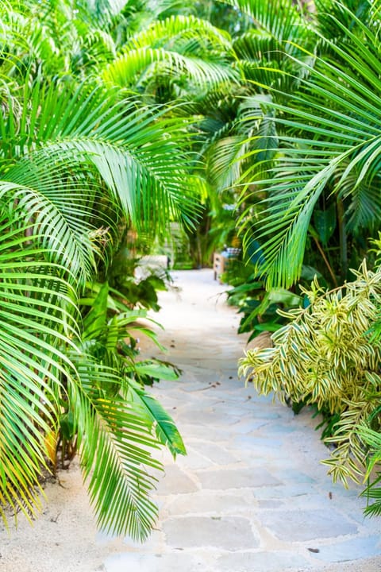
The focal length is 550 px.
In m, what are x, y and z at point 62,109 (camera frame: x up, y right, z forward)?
(0.65, -0.47, 2.01)

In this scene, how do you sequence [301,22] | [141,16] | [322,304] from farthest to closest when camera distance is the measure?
1. [141,16]
2. [301,22]
3. [322,304]

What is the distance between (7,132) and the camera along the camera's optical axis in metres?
2.24

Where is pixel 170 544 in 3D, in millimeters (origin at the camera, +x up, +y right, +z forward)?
(-1021, -80, 2166)

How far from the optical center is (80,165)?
201 cm

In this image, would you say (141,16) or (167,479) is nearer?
(167,479)

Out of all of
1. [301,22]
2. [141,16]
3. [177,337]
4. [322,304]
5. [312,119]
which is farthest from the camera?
[177,337]

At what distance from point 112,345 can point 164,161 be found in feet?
2.75

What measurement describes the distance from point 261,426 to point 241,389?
822 millimetres

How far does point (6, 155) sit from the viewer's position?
77.6 inches

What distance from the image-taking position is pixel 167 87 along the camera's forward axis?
4625mm

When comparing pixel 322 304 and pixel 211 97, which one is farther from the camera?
pixel 211 97

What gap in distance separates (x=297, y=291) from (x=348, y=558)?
205 cm

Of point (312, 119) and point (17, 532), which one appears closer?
point (312, 119)

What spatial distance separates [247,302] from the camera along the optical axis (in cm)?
444

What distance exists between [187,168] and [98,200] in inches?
27.3

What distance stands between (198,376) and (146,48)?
8.61ft

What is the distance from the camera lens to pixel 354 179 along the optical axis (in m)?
3.17

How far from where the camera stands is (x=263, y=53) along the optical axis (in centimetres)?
409

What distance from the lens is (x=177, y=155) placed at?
2020 mm

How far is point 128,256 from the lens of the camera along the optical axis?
482cm

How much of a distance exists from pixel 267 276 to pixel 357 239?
2.07 metres

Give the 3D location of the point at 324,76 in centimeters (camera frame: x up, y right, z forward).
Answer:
(65, 41, 169)
